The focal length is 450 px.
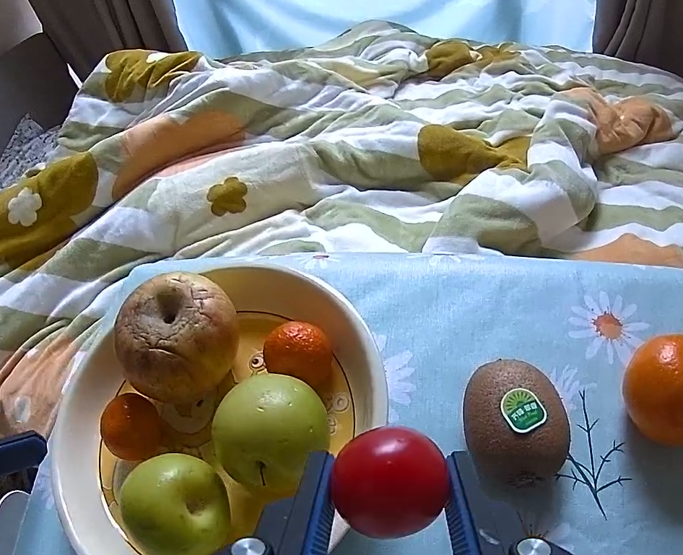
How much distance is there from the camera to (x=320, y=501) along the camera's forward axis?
90 millimetres

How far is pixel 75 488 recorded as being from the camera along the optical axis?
19.9 centimetres

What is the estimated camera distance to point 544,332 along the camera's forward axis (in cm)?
23.8

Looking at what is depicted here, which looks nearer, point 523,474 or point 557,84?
point 523,474

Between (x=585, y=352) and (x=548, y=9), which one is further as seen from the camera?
(x=548, y=9)

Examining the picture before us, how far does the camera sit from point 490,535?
0.071m

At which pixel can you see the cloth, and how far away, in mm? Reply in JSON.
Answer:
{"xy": [608, 529], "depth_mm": 157}

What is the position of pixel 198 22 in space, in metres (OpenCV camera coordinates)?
(-0.502, -0.899, 1.295)

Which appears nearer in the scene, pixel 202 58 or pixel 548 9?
pixel 202 58

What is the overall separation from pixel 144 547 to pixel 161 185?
0.640m

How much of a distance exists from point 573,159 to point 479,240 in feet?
0.870

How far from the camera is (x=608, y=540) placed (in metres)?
0.153

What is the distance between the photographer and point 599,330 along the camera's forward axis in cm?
23.1

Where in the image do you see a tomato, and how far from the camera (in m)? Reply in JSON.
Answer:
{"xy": [390, 481], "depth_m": 0.092}

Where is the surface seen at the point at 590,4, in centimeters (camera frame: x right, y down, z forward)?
(73.9, -91.7, 105.0)

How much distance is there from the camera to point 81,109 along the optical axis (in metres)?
0.867

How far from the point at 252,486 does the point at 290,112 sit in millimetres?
762

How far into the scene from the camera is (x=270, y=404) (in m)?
0.180

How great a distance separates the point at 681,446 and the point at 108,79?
1.174 metres
